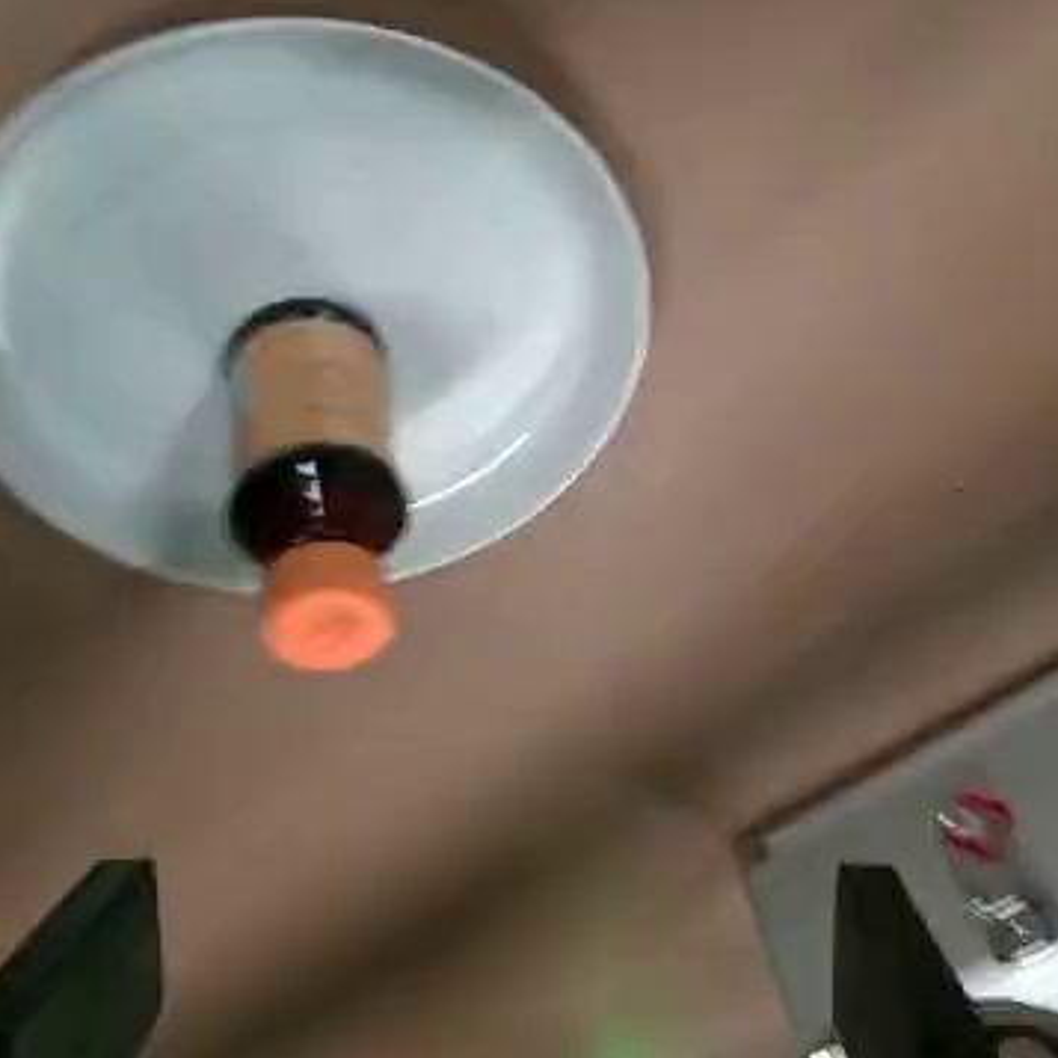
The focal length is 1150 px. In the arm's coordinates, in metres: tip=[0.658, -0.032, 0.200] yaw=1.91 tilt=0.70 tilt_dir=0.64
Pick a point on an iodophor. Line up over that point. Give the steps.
Iodophor: at (318, 496)
Going straight down, the gripper lands at: (354, 179)
Offset right in the image ≈ -0.022 m
Offset up in the image ≈ -0.040 m
Image right, in the arm's axes = (cos(yaw), sin(yaw)) = (cos(1.91), sin(1.91)) = (-0.333, 0.943)
Image up, in the arm's axes = (-sin(yaw), cos(yaw)) = (-0.943, -0.333)
Move = offset right * image right + offset up * image up = -0.022 * (-0.333, 0.943) + (-0.040) * (-0.943, -0.333) = (0.045, -0.007) m
Goal = tip + move = (0.658, -0.032) + (0.045, -0.007) = (0.703, -0.039) m
Length of the move = sqrt(0.045^2 + (-0.007)^2) = 0.046 m
Already lined up (within 0.02 m)? 0.046 >= 0.02, so no
